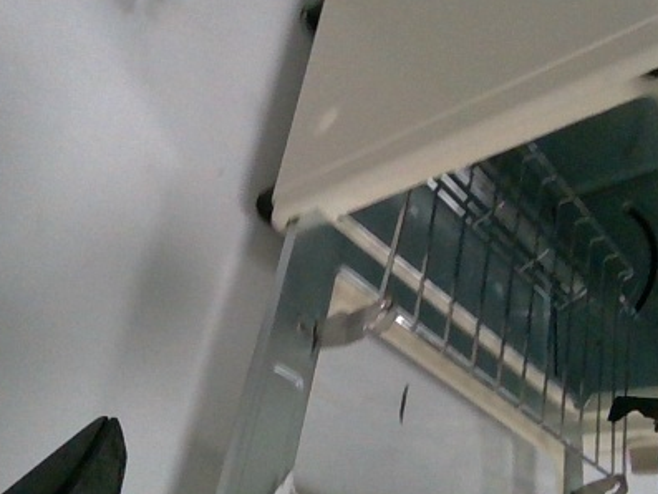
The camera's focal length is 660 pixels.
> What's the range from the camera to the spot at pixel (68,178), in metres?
approx. 0.266 metres
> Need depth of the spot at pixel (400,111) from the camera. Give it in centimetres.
approx. 27.8 centimetres
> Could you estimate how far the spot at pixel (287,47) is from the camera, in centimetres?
approx. 38.8 centimetres
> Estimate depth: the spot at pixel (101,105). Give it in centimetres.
approx. 28.7 centimetres
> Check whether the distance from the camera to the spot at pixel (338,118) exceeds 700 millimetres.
no
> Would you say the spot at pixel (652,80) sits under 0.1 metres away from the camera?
no
